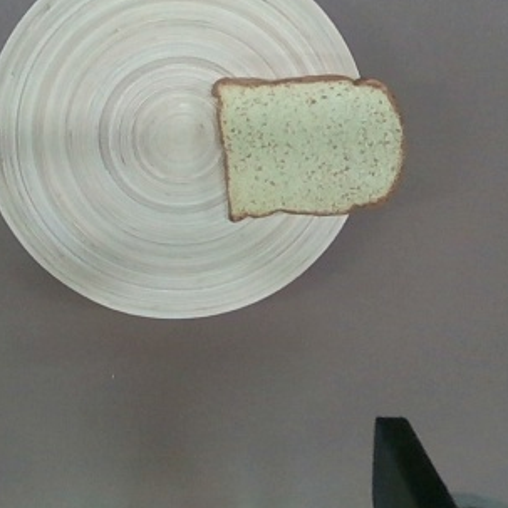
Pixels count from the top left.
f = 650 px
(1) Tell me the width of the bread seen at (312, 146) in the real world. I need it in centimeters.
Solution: Around 13.7 cm across.
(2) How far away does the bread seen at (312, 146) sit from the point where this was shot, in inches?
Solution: The depth is 19.8 in.
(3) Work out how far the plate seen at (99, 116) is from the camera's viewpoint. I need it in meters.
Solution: Its depth is about 0.521 m.
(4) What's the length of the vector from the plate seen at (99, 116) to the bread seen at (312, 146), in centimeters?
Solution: Around 17.1 cm.
